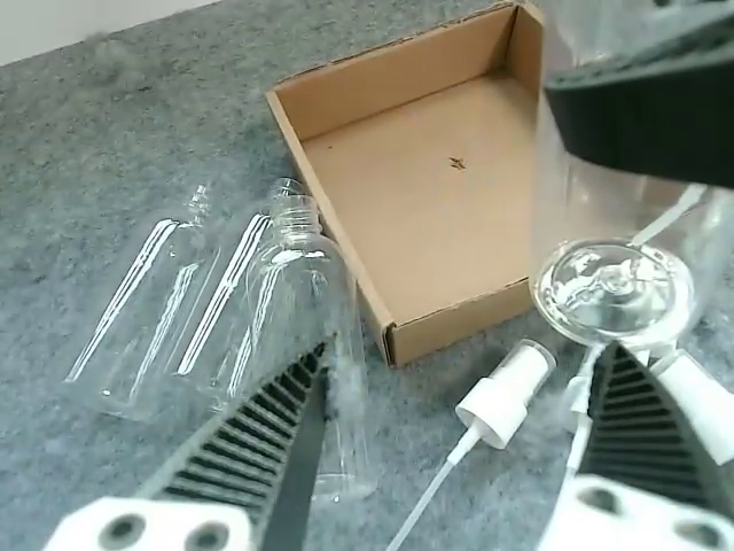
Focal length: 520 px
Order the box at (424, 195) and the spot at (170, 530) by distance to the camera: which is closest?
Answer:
The spot at (170, 530).
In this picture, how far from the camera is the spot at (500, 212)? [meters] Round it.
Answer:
0.26 m.
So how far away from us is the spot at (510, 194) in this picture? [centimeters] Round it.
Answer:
27 cm.
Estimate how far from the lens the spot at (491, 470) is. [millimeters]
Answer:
202 mm.
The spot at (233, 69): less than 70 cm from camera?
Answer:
Yes.
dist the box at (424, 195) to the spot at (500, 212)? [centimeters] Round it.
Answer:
4 cm.
